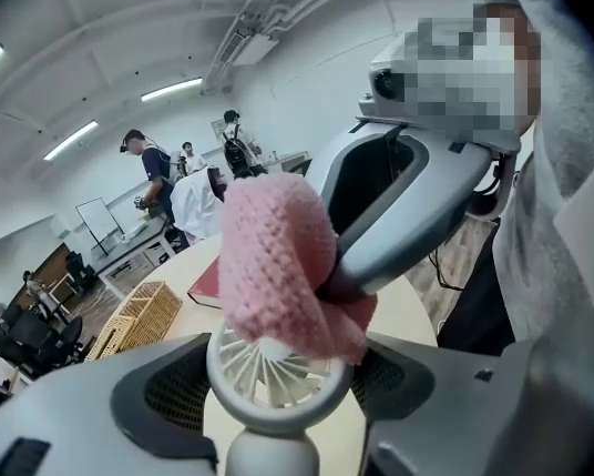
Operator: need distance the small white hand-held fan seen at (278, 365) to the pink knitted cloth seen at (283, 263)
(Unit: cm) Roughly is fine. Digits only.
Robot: 3
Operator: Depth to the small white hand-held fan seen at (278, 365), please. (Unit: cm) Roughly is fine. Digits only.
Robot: 5
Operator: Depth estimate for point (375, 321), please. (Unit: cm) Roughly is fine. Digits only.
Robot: 27
